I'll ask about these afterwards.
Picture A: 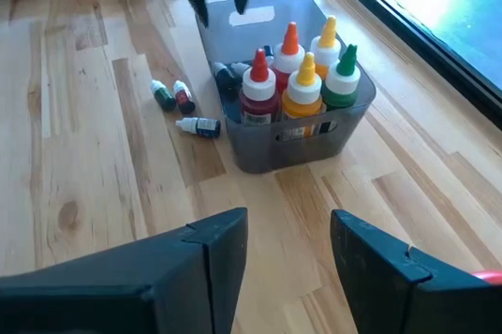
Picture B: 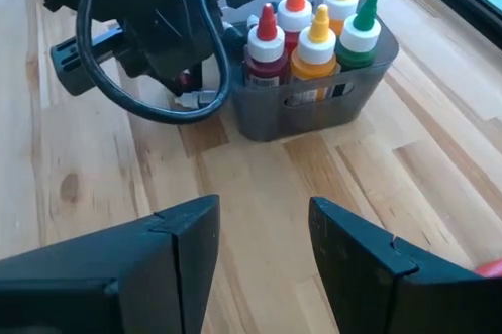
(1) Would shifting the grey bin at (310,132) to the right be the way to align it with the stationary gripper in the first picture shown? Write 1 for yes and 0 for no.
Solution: 0
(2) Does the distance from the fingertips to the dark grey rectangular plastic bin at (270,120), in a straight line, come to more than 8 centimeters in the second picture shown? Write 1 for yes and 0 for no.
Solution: 1
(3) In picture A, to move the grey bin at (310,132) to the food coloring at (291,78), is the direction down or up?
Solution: up
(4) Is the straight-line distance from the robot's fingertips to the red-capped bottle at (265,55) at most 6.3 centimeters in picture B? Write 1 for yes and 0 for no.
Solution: 0
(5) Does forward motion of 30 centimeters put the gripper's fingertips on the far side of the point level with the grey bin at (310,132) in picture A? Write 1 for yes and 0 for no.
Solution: 1
